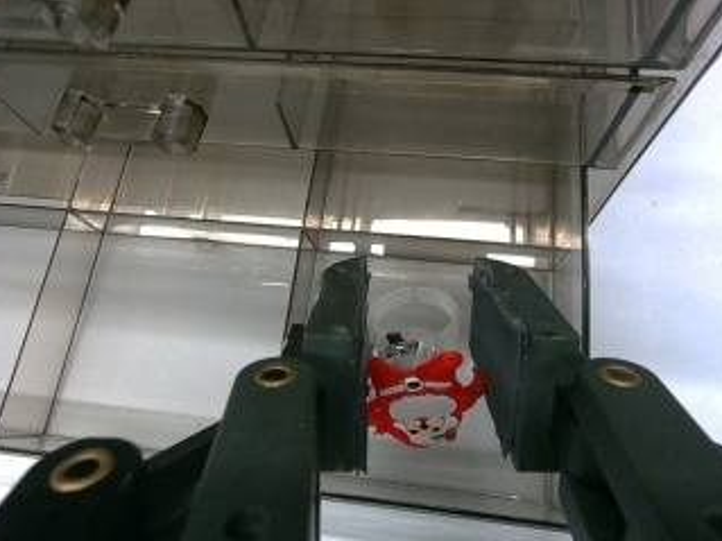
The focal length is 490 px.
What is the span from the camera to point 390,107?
0.104 metres

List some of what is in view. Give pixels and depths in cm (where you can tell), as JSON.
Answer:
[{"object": "small red figure charm", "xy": [419, 404], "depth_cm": 8.6}, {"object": "white ring", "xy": [410, 308]}]

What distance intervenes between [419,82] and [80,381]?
0.131m

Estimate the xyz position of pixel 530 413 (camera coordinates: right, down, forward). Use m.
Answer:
(0.026, 0.022, 0.075)

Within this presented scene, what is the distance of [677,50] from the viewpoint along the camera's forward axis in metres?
0.080

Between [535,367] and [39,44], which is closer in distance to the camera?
[535,367]

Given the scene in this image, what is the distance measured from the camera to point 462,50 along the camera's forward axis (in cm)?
8.7

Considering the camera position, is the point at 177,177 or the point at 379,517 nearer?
the point at 379,517

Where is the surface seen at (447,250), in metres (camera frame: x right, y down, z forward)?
(0.027, -0.006, 0.150)

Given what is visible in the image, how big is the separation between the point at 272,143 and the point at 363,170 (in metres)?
0.044

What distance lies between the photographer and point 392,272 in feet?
0.493

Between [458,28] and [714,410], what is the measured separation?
0.396 ft

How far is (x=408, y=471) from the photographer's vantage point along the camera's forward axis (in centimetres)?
13.1

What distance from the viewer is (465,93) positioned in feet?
0.316

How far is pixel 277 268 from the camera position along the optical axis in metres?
0.155

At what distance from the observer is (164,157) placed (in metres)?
0.172

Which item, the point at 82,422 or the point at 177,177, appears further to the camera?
the point at 177,177

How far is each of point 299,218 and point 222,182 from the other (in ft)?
0.100
